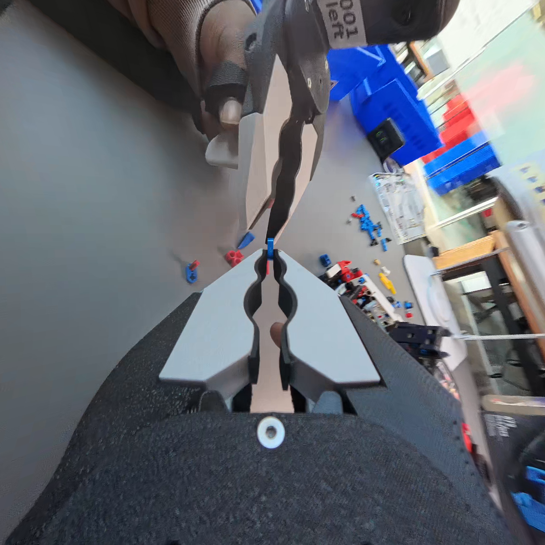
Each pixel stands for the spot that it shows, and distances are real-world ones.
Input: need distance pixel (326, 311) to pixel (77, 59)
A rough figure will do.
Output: ~0.27 m
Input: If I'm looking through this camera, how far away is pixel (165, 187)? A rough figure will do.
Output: Roughly 0.19 m.
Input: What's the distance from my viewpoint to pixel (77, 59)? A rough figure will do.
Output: About 0.18 m from the camera.
